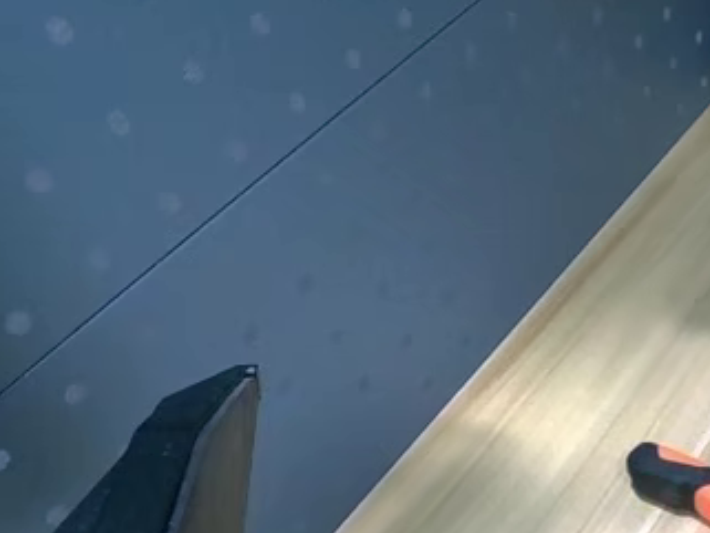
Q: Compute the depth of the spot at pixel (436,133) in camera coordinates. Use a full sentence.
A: The spot at pixel (436,133) appears at a camera distance of 309 millimeters.
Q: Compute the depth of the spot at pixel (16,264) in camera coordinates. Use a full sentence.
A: The spot at pixel (16,264) appears at a camera distance of 220 millimeters.
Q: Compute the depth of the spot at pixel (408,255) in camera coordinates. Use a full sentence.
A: The spot at pixel (408,255) appears at a camera distance of 309 millimeters.
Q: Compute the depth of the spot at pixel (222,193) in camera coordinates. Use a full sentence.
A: The spot at pixel (222,193) appears at a camera distance of 255 millimeters.
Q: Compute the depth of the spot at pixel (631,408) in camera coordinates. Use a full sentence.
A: The spot at pixel (631,408) appears at a camera distance of 315 millimeters.
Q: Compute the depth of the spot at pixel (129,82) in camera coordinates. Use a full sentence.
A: The spot at pixel (129,82) appears at a camera distance of 232 millimeters.
